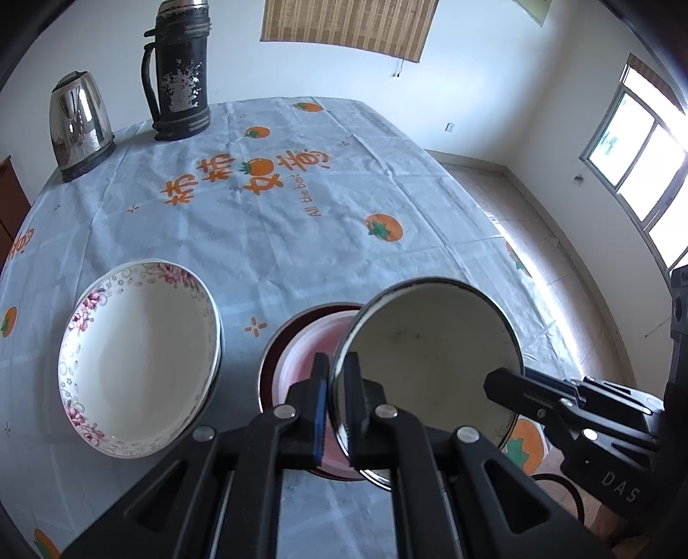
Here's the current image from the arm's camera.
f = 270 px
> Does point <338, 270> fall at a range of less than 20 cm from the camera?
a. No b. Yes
a.
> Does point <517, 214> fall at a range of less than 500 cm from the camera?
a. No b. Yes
b.
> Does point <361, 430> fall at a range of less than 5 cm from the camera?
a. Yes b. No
b.
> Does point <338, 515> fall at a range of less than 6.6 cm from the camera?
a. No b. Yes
a.
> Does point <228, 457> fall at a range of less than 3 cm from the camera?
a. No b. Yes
a.
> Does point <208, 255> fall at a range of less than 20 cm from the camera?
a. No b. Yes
a.
